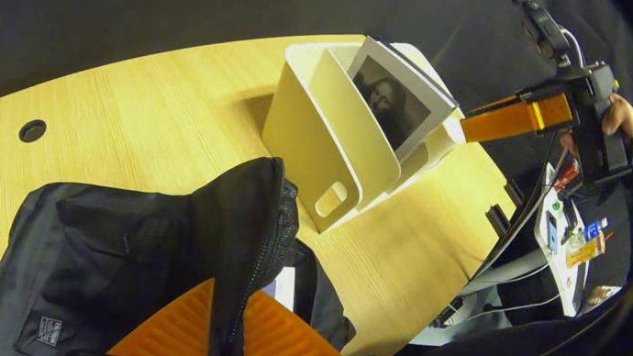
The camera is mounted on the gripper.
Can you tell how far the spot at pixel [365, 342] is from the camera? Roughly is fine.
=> 0.39 meters
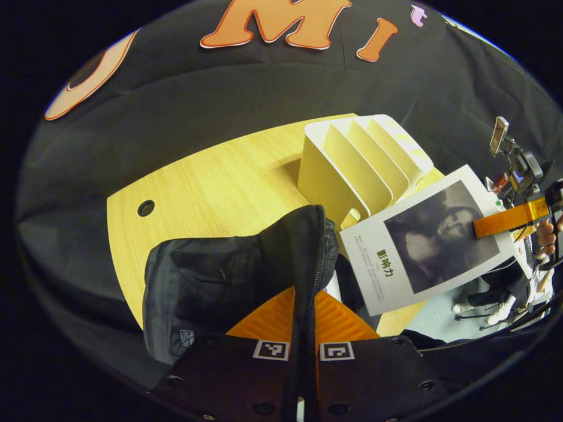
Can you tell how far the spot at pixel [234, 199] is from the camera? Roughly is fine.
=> 0.48 meters
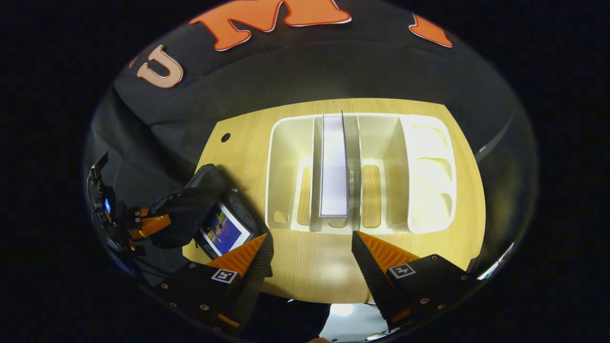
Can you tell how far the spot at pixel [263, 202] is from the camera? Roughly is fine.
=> 0.44 meters
